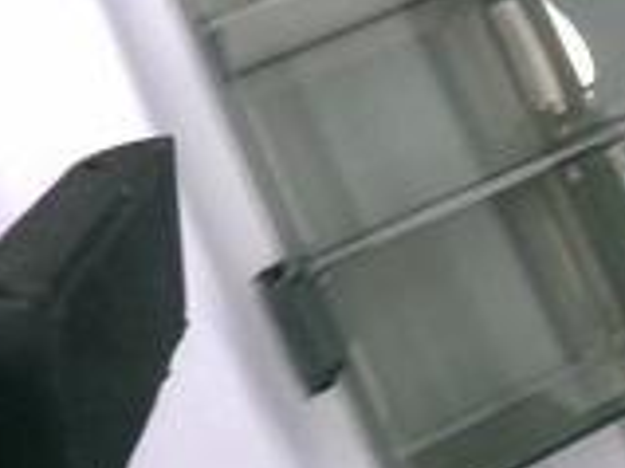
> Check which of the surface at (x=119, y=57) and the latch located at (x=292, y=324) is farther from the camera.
The surface at (x=119, y=57)
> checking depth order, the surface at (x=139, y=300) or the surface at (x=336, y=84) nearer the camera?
The surface at (x=139, y=300)
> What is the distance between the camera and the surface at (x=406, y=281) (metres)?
0.199 m
